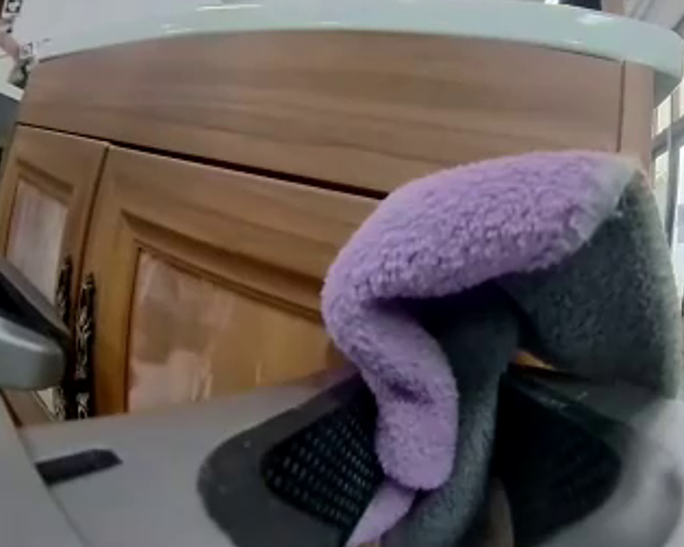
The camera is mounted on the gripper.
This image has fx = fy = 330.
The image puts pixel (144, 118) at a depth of 0.178 m.
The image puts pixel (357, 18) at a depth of 0.121 m.
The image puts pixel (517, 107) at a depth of 0.095 m.
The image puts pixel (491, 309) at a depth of 0.085 m.
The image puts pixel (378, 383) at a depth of 0.078 m.
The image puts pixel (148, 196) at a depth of 0.172 m.
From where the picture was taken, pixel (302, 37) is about 0.132 m away.
